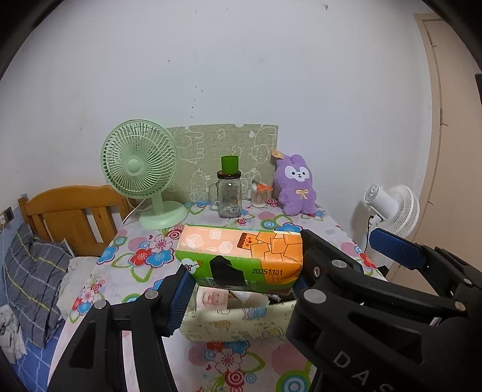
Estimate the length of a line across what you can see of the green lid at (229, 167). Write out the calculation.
Actual size ≈ 5.5 cm
Endpoints: (229, 155), (229, 174)
Apparent size = 174 - 155 = 19 px
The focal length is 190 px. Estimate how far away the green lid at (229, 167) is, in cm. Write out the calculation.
Depth = focal length * actual size / apparent size = 190 * 5.5 / 19 = 55.0 cm
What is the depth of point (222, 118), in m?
0.575
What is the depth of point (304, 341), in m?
0.051
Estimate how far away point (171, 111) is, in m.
0.535
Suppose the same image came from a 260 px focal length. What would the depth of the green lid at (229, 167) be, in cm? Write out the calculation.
Depth = focal length * actual size / apparent size = 260 * 5.5 / 19 = 75.3 cm
